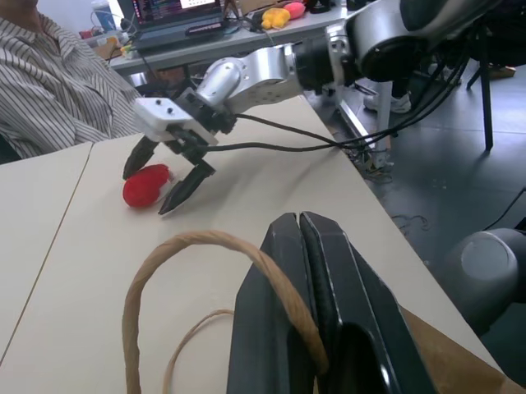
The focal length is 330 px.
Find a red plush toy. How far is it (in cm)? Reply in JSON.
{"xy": [149, 186], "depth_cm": 41.8}
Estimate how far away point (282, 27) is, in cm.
119.0
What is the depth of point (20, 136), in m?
0.871
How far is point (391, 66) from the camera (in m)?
0.335
